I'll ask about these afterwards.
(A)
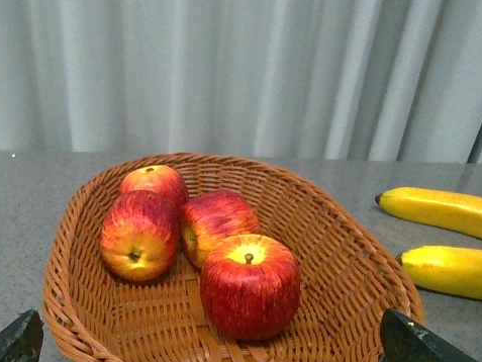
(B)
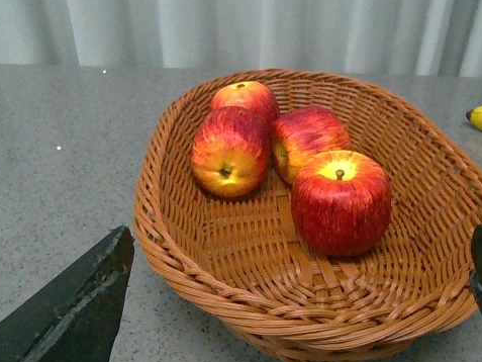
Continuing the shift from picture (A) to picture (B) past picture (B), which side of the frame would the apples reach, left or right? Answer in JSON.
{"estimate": "right"}
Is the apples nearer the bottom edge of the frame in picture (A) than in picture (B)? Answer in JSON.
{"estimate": "yes"}
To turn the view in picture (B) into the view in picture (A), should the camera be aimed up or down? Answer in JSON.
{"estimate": "up"}
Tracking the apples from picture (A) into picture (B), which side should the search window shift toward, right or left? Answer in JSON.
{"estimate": "right"}
